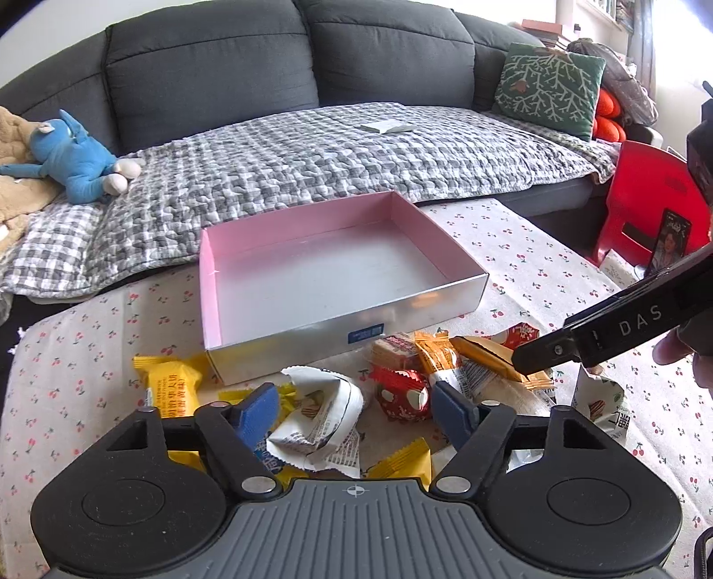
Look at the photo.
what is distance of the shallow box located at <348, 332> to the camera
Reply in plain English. The camera is separated from the shallow box located at <348, 332> by 26.8 centimeters.
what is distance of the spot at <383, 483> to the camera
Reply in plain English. The camera is separated from the spot at <383, 483> by 6.2 centimeters.
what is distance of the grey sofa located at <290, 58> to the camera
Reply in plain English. The camera is separated from the grey sofa located at <290, 58> by 71.2 centimeters.
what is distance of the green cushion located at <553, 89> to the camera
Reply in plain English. The camera is separated from the green cushion located at <553, 89> by 79.2 centimeters.
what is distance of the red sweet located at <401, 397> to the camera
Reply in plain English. The camera is separated from the red sweet located at <401, 397> by 21.0 centimeters.
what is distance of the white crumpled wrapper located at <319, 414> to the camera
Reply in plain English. The camera is separated from the white crumpled wrapper located at <319, 414> by 19.5 centimeters.
